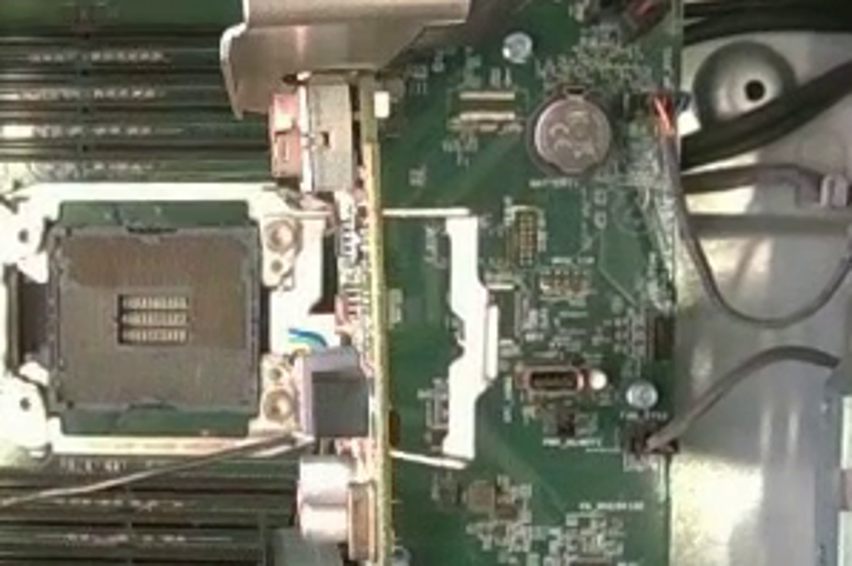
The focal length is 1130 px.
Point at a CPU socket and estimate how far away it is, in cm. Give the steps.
Position in the image: (144, 318)
Edge pixels: (15, 318), (310, 318)
Size in the image = 310 − 15 = 295 px
Real size ≈ 8.2 cm
Distance from the camera = focal length × real size / size in the image = 1130 × 8.2 / 295 = 31.4 cm
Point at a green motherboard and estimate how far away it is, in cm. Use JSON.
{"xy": [538, 364], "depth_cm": 30.8}
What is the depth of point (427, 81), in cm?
30.7
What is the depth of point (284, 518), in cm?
31.2
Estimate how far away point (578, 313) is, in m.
0.307
